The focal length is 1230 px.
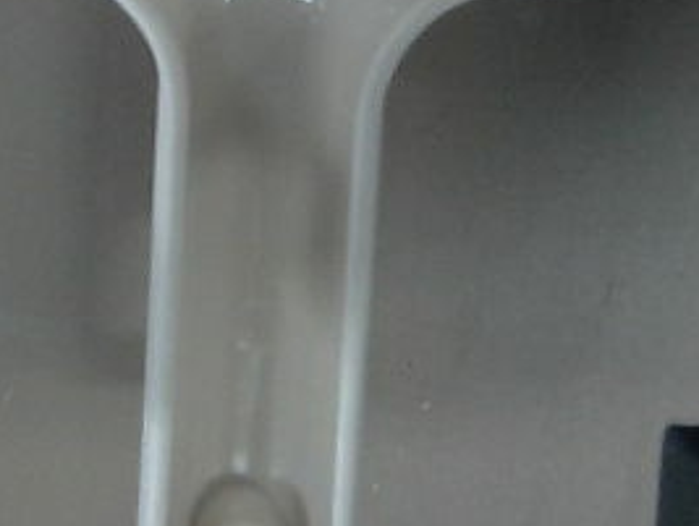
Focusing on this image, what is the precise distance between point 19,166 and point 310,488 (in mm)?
89

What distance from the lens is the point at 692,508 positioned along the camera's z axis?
139 millimetres

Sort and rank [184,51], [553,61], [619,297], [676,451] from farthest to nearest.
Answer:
[619,297] > [553,61] > [184,51] > [676,451]

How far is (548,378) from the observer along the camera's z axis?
0.268m

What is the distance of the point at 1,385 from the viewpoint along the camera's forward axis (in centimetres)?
25.8

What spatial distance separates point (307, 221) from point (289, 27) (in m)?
0.029

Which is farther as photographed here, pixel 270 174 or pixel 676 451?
pixel 270 174

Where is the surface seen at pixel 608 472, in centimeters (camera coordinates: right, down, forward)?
(5.6, 4.5, 28.1)

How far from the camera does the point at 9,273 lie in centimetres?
24.6

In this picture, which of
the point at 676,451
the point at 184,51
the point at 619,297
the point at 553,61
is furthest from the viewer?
the point at 619,297

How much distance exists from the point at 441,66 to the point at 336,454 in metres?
0.079

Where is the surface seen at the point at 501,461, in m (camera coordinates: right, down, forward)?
(0.032, 0.043, 0.277)

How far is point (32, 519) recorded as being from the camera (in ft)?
0.901

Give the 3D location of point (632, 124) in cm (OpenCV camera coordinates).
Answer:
(5.4, -2.7, 24.3)

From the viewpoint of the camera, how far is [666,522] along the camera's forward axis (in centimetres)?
14.7

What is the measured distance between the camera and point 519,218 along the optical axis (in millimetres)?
250

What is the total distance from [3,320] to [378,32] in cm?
11.4

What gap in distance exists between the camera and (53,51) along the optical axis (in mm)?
225

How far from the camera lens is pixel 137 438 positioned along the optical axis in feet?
0.879

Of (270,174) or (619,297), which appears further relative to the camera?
(619,297)

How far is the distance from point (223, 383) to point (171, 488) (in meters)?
0.017

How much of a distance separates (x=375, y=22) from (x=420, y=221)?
76 mm
